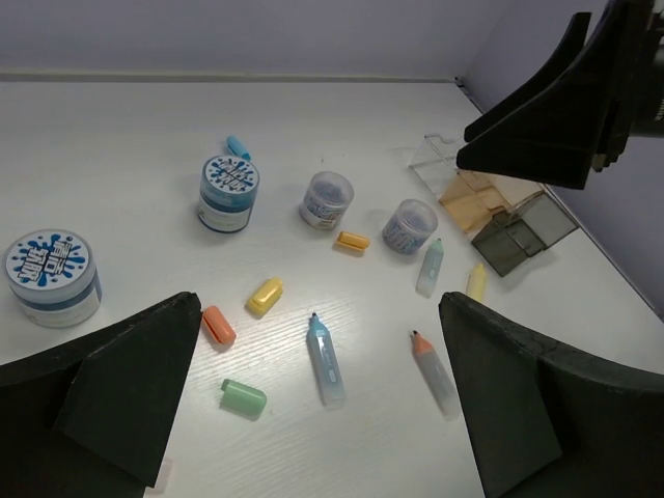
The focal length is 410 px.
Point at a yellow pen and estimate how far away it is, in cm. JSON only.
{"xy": [477, 281], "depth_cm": 57.1}
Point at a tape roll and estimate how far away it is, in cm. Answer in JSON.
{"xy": [227, 194], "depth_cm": 43.6}
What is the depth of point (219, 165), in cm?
45.3
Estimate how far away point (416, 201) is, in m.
0.556
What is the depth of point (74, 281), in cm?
32.9
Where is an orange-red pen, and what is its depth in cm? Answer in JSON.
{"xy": [436, 371], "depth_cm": 46.5}
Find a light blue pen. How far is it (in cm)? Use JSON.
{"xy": [325, 362], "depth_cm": 42.5}
